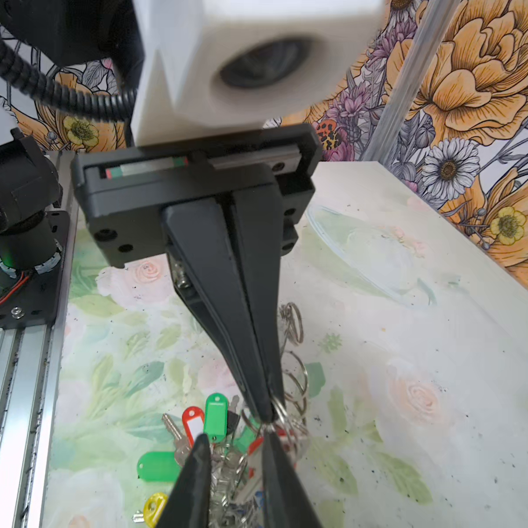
camera depth of the green tag @ column 216, row 414: 288 millimeters
the green tag @ column 216, row 414 offset from gripper (L/R): left by 17 millimeters
